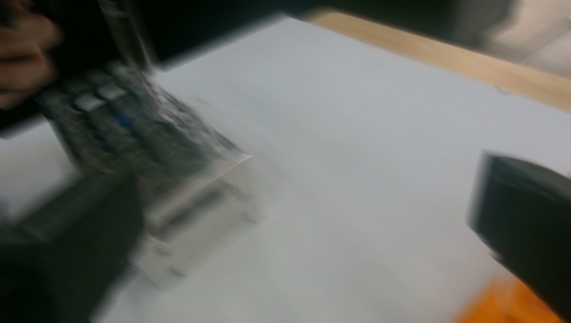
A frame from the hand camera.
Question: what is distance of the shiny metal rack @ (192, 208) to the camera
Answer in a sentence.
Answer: It's about 23.9 cm away.

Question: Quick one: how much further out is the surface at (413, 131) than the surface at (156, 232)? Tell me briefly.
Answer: Estimated 11.4 cm.

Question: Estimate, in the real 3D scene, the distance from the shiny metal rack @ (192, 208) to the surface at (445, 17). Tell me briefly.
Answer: Just about 149.6 cm.

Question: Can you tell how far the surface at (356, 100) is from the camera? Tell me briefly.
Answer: 39.2 cm, roughly.

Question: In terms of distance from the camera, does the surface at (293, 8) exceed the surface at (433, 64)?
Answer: Yes

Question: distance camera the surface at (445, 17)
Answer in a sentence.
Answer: The depth is 138.1 cm.

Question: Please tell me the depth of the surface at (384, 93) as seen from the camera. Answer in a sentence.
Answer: Its depth is about 39.6 cm.

